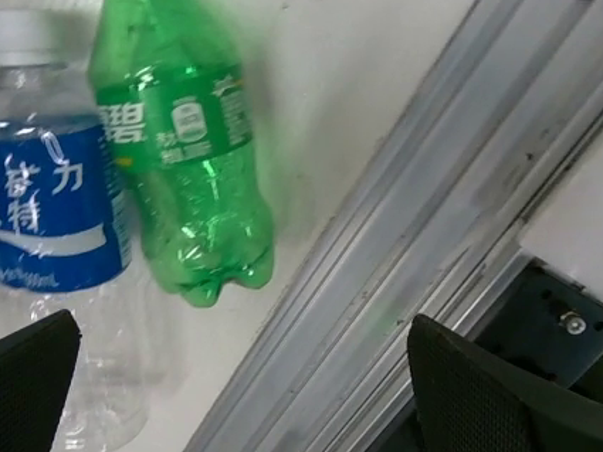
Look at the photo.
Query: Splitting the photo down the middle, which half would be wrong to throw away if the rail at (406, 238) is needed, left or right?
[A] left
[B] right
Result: B
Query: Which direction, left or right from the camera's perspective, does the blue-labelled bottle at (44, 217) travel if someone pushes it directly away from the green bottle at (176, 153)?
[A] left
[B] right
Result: A
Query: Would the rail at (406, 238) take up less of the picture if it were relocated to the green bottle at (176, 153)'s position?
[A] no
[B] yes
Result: A
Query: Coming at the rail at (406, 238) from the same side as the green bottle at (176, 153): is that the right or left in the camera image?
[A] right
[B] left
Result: B
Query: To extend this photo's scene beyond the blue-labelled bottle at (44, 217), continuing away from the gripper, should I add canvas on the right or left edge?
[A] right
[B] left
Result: B
